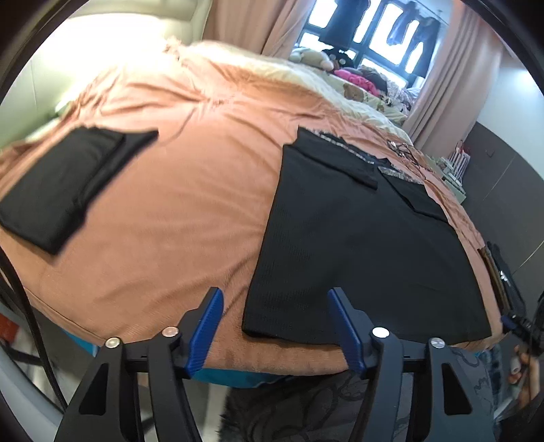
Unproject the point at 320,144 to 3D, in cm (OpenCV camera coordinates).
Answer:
(12.3, -23.5, 50.1)

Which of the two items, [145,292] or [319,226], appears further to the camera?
[319,226]

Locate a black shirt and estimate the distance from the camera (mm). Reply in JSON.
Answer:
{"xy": [356, 238], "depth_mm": 276}

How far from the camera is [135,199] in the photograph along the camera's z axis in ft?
0.716

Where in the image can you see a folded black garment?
[61,190]

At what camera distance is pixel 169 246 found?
193 mm

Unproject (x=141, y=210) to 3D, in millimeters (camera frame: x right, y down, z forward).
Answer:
(-153, -29, 211)

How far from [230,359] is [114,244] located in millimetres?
157

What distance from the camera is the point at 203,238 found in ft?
0.702

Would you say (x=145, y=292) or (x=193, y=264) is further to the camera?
(x=193, y=264)

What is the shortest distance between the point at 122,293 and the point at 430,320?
1.180 feet

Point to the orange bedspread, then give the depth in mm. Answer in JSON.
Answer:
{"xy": [190, 210], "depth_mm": 236}

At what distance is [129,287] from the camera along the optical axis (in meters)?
0.149

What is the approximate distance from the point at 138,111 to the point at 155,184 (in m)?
0.352

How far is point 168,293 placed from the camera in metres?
0.160

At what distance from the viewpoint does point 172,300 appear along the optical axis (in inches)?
6.17

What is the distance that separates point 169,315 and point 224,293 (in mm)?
53

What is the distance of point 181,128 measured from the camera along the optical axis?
1.229 ft

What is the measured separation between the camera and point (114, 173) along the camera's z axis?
22.7 cm

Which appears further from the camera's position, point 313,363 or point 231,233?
point 231,233
